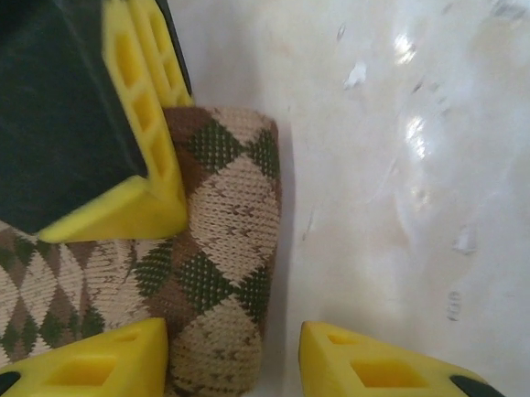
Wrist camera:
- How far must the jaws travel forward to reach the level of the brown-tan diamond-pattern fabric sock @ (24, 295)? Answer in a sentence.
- The remaining forward travel before the fingers are even with the brown-tan diamond-pattern fabric sock @ (24, 295) is 5.6 cm.
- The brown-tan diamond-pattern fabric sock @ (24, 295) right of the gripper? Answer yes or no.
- no
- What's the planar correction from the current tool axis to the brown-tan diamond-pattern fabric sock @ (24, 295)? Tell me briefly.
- It's 9.4 cm left and 3.4 cm down.
